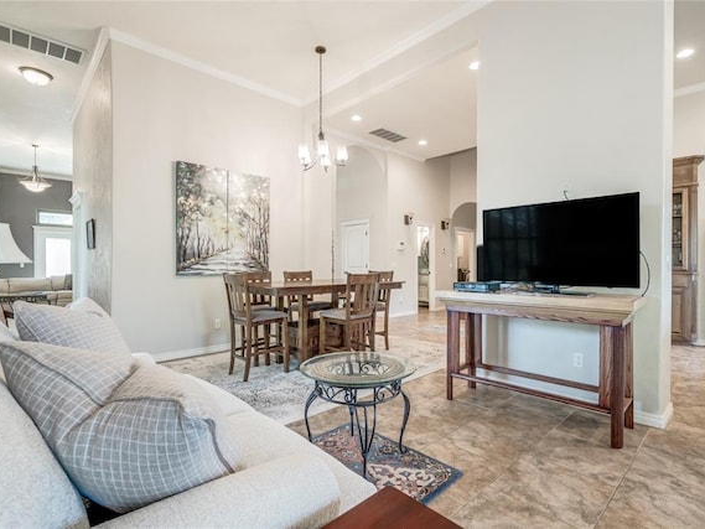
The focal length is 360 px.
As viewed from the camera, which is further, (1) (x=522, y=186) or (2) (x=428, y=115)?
(2) (x=428, y=115)

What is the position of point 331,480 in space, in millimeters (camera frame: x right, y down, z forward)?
(-47, 505, 854)

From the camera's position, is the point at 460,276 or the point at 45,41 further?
the point at 460,276

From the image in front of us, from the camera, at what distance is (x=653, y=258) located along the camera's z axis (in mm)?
2310

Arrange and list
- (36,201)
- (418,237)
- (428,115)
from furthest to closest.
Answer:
(36,201)
(418,237)
(428,115)

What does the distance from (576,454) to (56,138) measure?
9.10 meters

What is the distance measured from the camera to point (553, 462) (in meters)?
1.90

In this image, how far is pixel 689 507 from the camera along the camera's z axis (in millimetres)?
1527

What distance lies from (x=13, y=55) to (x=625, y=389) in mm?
6774

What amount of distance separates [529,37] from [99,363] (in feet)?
11.5

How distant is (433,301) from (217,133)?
5.48m

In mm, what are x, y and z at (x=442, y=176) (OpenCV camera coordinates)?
(2067, -1998, 8135)

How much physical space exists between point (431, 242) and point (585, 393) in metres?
5.55

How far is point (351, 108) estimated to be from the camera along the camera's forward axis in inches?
194

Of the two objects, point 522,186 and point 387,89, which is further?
point 387,89

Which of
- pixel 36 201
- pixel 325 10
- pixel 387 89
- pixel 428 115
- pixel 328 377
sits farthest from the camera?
pixel 36 201

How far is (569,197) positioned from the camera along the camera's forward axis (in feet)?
8.70

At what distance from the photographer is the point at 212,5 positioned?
135 inches

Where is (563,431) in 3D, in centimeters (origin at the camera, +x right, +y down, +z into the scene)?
(134, 106, 225)

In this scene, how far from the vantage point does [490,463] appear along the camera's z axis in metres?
1.90

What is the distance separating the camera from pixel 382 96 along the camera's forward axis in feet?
15.0

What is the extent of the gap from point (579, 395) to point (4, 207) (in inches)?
464

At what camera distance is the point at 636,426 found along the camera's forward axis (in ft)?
7.56
